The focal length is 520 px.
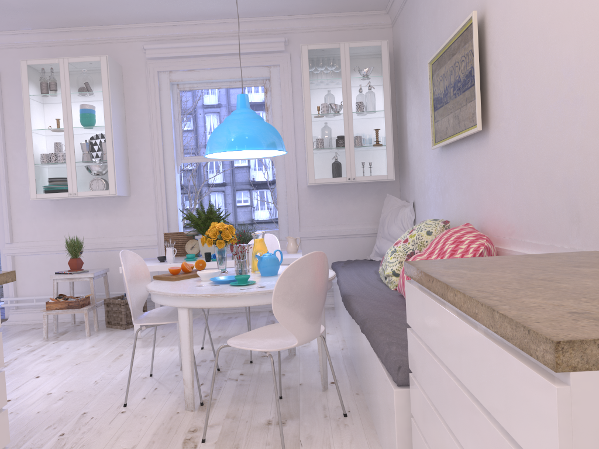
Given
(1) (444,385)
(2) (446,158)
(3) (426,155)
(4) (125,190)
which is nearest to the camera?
(1) (444,385)

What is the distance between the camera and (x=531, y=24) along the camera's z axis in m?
2.23

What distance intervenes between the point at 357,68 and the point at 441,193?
171 centimetres

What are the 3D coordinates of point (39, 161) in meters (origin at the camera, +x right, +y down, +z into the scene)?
(-2.44, -0.59, 4.86)

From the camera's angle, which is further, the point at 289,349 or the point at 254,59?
the point at 254,59

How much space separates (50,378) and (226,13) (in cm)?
356

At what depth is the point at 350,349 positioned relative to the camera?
3499 millimetres

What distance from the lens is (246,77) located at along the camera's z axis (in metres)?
5.27

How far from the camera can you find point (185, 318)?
2.70m

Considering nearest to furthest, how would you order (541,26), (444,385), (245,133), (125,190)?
(444,385) → (541,26) → (245,133) → (125,190)

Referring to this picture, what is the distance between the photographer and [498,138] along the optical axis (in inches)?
105

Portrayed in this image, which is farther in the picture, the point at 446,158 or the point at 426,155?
the point at 426,155

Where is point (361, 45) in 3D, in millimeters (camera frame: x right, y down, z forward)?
(580, -1664, 4830)

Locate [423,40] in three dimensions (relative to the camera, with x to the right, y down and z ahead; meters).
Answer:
(0.97, -1.43, 4.03)

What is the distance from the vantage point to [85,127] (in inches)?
191

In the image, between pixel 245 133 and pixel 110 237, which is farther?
pixel 110 237

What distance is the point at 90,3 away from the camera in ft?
15.0

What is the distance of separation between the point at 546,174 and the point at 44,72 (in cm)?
449

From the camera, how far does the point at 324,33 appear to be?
521 cm

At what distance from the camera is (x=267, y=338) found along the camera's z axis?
2.44m

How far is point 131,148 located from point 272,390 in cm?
325

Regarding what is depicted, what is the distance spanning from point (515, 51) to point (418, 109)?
1928mm

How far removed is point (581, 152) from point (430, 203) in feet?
7.21
